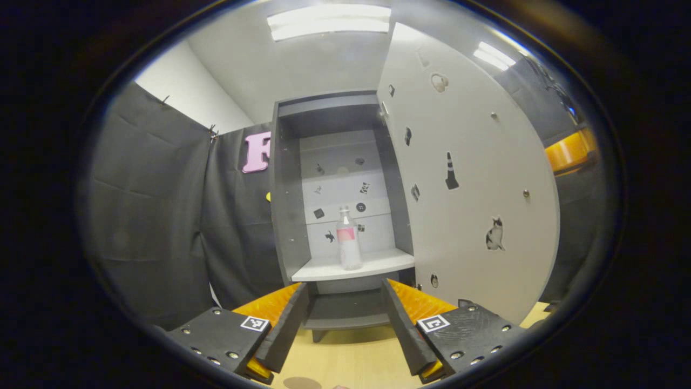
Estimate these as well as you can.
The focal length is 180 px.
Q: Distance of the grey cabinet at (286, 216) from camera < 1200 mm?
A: yes
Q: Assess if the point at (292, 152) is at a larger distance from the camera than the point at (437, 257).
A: yes
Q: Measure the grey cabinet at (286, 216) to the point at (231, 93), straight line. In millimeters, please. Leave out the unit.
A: 2769
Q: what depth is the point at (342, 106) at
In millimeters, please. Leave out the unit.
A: 558
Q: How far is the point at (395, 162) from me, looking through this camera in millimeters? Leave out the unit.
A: 574
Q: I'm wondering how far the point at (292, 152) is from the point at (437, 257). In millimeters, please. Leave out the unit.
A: 686
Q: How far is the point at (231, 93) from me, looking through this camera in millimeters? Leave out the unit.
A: 1789
